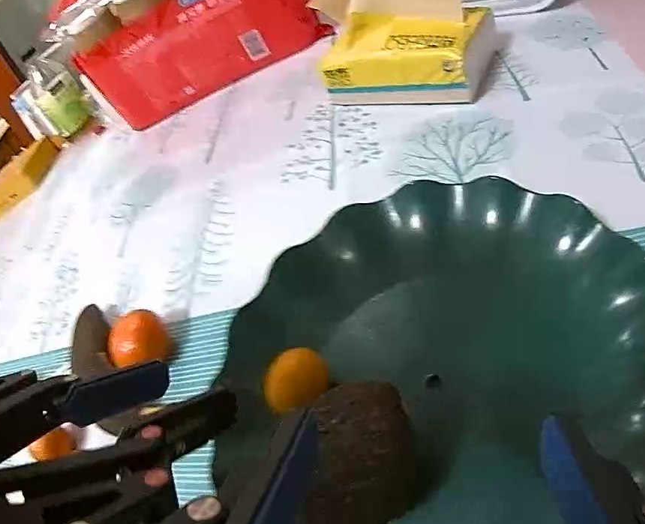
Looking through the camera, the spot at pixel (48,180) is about 68.6 cm away.
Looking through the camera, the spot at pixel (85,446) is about 30.2 cm away.
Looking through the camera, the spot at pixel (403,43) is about 33.4 cm away.
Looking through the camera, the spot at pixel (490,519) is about 16.5 cm away.
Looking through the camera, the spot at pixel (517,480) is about 17.0 cm away.
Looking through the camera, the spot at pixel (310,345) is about 25.9 cm away.
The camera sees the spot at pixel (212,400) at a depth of 16.7 cm.
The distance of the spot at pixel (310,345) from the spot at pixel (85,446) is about 20.8 cm.
